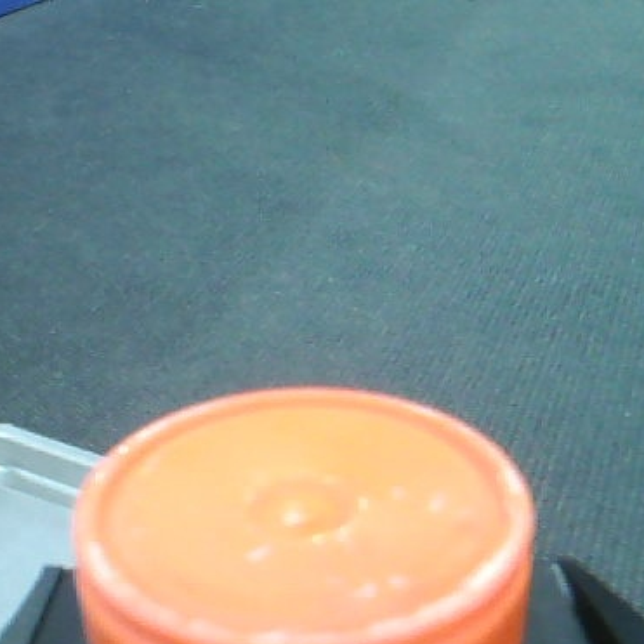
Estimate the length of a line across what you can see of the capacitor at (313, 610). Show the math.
Actual size: about 3.7 cm
Opposite edges: (82, 610), (526, 610)
Size in the image = 526 - 82 = 444 px
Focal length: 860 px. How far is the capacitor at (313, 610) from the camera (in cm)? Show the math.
Depth = focal length * actual size / size in the image = 860 * 3.7 / 444 = 7.2 cm
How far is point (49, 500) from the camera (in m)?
0.194
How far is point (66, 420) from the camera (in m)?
0.220
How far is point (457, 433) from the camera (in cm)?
8.6
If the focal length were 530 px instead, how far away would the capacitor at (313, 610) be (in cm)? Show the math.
Depth = focal length * actual size / size in the image = 530 * 3.7 / 444 = 4.4 cm
